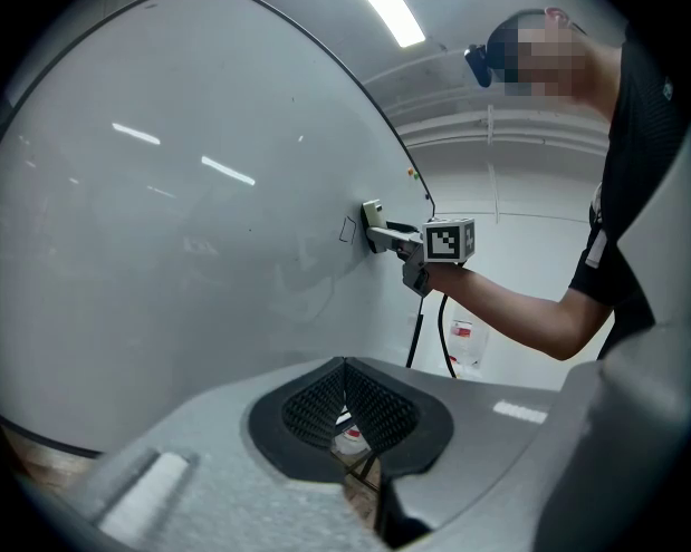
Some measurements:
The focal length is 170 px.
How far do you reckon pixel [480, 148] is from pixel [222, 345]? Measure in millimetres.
2603
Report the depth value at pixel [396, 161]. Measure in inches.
19.2
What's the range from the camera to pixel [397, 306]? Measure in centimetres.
55.7
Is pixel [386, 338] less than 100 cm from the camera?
yes
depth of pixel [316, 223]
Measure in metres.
0.284
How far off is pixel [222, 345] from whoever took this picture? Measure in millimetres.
185
